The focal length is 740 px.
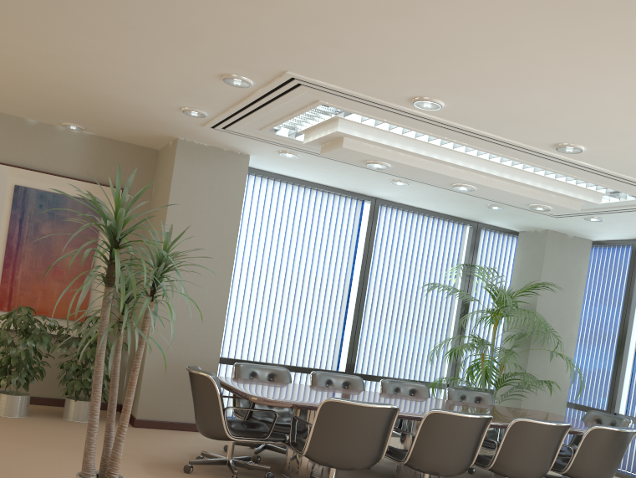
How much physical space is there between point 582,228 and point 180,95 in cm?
554

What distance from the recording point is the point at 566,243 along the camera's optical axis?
9.96m

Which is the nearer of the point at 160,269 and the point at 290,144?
the point at 160,269

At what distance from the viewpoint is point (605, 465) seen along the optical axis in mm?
6352

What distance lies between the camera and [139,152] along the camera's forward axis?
8.63 m

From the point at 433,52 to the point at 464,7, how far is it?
640 millimetres

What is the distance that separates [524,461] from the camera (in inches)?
234

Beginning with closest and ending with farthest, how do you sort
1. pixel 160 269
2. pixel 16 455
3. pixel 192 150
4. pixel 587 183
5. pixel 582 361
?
pixel 160 269 < pixel 16 455 < pixel 587 183 < pixel 192 150 < pixel 582 361

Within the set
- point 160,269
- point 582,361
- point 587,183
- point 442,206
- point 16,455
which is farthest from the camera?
point 582,361

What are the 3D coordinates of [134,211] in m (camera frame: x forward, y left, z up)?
(8.57, 2.08, 0.30)

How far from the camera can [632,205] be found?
7585 mm

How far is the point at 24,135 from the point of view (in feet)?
26.7

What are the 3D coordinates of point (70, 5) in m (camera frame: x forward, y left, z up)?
(4.67, 1.48, 1.38)

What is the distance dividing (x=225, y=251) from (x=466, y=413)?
3.46m

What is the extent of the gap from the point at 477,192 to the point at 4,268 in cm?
500

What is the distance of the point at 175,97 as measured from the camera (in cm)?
634

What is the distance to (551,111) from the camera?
16.8ft

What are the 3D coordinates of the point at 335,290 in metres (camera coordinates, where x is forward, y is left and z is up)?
(9.39, -0.23, -0.65)

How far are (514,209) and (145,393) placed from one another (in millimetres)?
4745

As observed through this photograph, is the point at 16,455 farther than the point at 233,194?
No

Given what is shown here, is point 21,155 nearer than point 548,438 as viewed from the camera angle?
No

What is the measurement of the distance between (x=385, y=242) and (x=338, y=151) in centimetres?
337

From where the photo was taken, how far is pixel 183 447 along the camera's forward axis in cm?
688
